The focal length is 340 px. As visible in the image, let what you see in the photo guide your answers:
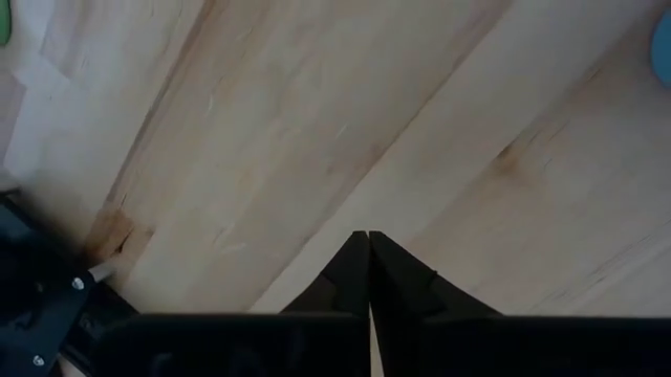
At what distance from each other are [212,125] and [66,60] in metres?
0.118

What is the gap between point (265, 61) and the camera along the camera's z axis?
19.7cm

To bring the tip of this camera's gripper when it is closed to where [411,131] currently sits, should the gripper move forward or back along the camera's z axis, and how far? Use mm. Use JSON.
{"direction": "forward", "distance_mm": 77}

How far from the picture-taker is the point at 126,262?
0.267 m

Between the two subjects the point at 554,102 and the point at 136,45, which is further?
the point at 136,45

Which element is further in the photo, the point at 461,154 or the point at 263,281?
the point at 263,281

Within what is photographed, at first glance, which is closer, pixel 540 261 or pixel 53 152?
pixel 540 261

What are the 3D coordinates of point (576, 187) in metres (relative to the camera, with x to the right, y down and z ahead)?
(0.123, -0.002, 0.174)

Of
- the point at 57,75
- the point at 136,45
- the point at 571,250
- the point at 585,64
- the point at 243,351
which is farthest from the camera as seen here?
the point at 57,75

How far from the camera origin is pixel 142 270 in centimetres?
26.5

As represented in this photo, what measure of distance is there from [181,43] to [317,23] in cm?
8.8

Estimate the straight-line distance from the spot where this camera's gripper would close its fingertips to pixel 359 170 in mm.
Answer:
96

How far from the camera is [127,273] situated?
0.270 m

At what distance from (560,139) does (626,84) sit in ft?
0.116

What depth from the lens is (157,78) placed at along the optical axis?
21.7cm

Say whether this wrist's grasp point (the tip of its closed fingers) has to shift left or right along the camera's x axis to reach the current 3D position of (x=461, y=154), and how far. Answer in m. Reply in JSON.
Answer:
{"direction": "right", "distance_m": 0.057}

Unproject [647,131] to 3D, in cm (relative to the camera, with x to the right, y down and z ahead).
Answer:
(14.7, -2.9, 16.0)

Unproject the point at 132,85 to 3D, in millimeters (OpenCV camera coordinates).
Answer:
(-137, -71, 224)

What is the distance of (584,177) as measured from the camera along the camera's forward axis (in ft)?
0.564

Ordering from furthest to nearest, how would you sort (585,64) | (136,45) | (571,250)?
(136,45) > (571,250) > (585,64)

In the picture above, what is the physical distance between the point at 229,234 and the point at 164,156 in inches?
2.73

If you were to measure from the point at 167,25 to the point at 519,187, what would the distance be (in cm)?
22.7

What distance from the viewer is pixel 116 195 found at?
25.2 centimetres

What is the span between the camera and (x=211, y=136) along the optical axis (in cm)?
21.9

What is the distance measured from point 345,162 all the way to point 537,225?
0.112m

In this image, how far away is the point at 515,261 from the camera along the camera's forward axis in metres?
0.192

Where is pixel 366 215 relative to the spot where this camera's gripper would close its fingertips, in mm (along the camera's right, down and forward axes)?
(7, -5, 97)
